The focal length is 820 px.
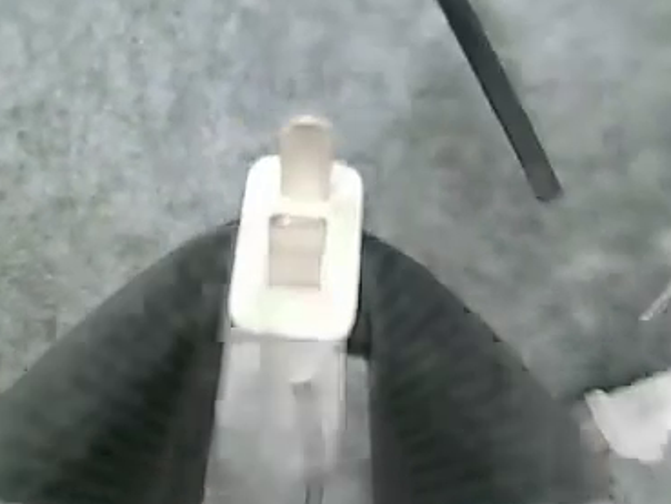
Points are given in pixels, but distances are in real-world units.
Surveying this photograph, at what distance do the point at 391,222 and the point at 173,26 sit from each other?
0.199 feet

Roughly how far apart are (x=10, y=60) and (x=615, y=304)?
0.460 feet

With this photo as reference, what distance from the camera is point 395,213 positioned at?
0.176 meters

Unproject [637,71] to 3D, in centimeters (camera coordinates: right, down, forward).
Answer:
(6.5, -3.9, 17.5)

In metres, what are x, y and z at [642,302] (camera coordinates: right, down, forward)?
(0.071, 0.012, 0.191)

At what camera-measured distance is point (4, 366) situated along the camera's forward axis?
17.1 centimetres

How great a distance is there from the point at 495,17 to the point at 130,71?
75 mm

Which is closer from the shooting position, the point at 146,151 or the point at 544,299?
the point at 146,151

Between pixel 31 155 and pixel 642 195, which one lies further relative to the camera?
pixel 642 195

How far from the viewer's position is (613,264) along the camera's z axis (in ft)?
0.616

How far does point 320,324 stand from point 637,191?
9.6 cm

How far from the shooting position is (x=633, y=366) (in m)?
0.196

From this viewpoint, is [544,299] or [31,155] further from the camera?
[544,299]

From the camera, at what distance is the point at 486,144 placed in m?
0.174

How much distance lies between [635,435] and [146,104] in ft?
0.440

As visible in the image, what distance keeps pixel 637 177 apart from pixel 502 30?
0.046 metres

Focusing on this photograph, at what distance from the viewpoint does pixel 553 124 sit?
6.90 inches

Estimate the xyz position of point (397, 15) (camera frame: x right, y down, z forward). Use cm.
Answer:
(1.2, -4.8, 16.3)

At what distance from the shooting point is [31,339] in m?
0.170

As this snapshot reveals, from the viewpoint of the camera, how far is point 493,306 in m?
0.186

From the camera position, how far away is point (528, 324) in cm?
18.8
